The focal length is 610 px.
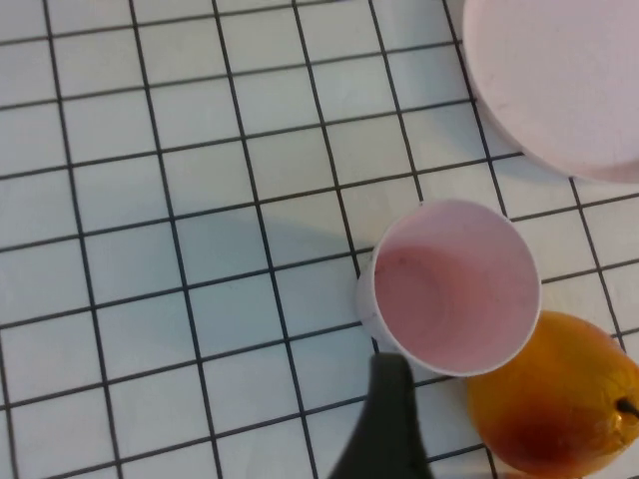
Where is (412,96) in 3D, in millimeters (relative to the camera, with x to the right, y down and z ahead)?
(60, -99, 404)

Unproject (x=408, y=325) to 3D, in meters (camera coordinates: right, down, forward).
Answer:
(0.052, 0.048, 0.363)

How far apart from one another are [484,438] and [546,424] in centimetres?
4.2

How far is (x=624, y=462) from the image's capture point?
35.5 centimetres

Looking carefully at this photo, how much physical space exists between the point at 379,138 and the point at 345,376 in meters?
0.154

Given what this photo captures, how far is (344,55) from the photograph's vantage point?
407mm

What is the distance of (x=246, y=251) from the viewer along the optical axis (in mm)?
370

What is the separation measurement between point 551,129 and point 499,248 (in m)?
0.139

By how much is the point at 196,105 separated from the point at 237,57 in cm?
4.3

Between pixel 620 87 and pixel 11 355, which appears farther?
pixel 620 87

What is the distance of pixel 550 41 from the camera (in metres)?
0.415

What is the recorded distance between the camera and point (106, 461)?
1.095 ft

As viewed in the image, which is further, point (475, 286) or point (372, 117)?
point (372, 117)

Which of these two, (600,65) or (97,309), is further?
(600,65)

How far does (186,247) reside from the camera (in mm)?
365

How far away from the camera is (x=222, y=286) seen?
36.3cm

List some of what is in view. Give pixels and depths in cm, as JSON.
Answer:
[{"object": "cup", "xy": [454, 299], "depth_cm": 35.7}]

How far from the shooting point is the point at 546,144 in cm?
39.8
